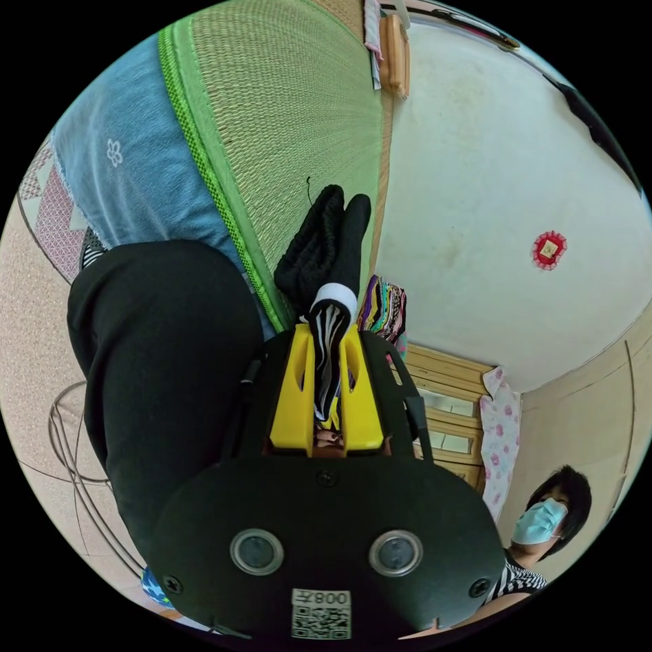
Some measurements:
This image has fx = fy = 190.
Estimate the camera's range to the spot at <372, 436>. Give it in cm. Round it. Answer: 6
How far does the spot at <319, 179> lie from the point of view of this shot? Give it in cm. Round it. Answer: 23
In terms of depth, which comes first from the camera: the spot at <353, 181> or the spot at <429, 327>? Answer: spot at <353, 181>
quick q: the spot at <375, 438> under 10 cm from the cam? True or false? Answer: true
